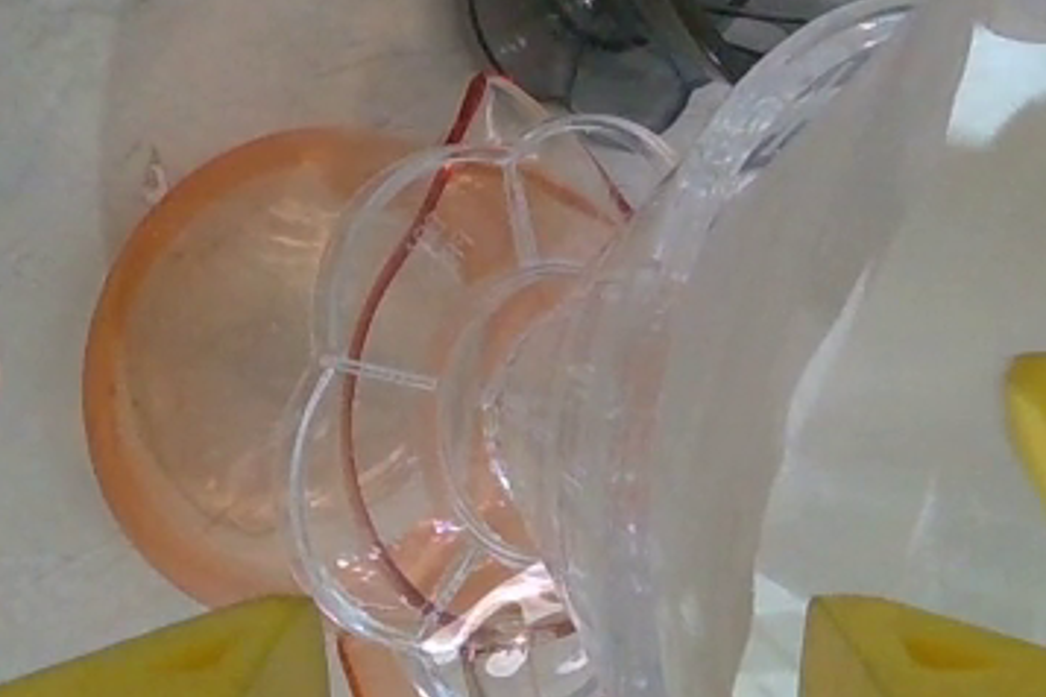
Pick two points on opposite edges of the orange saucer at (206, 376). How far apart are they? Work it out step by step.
True size ≈ 9.4 cm
Opposite edges: (160, 571), (289, 130)
Size in the image = √((289 - 160)² + (571 - 130)²) = 459 px
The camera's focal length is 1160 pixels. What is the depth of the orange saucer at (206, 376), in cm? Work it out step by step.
Depth = focal length × true size / size in the image = 1160 × 9.4 / 459 = 23.8 cm
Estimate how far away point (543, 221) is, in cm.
18.3
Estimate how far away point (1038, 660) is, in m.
0.076
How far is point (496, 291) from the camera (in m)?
0.177
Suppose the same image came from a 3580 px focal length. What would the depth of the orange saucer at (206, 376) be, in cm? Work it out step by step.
Depth = focal length × true size / size in the image = 3580 × 9.4 / 459 = 73.3 cm
